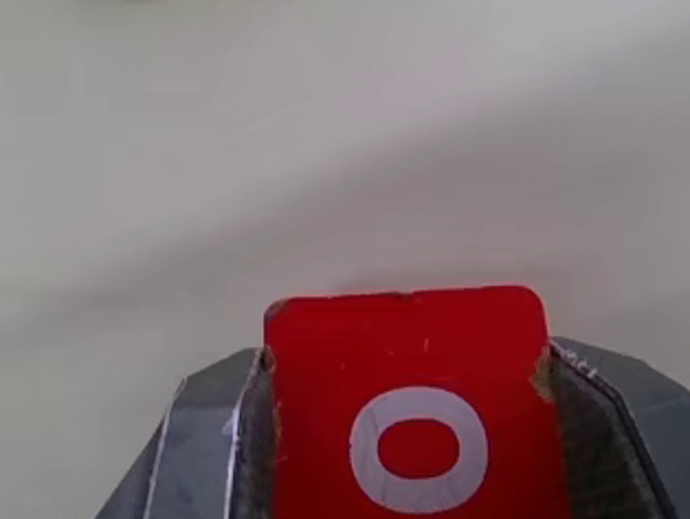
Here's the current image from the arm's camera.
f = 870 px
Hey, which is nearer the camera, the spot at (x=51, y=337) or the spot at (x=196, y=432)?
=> The spot at (x=196, y=432).
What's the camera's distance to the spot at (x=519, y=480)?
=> 94 millimeters.
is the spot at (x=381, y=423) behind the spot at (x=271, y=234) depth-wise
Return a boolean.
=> False
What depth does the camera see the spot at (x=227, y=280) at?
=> 118 millimeters.
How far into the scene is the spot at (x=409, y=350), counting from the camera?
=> 101 millimeters.
